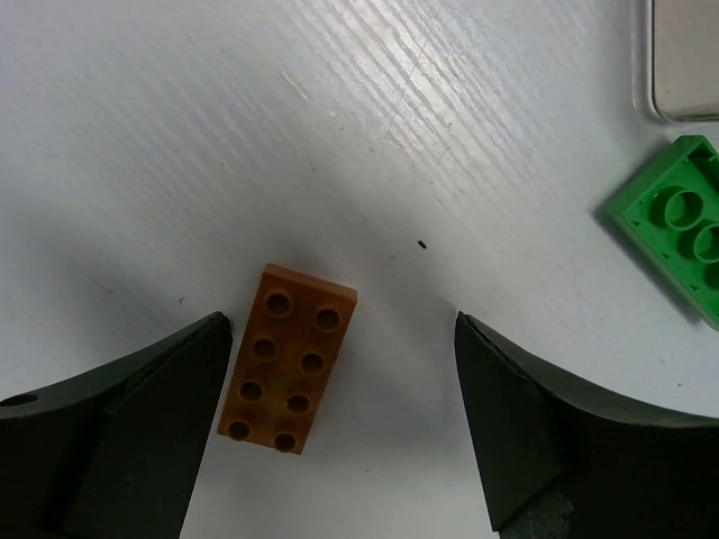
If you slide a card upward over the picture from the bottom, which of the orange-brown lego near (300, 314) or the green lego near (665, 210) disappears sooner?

the orange-brown lego

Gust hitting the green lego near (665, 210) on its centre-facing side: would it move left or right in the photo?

right

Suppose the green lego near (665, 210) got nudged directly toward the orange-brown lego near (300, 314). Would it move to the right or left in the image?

left

